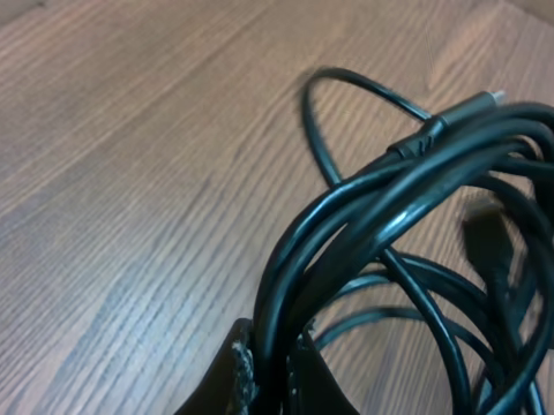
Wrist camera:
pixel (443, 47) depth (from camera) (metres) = 0.46
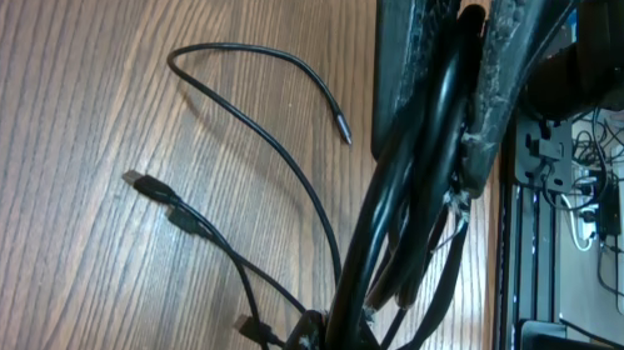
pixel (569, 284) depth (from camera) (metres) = 1.40
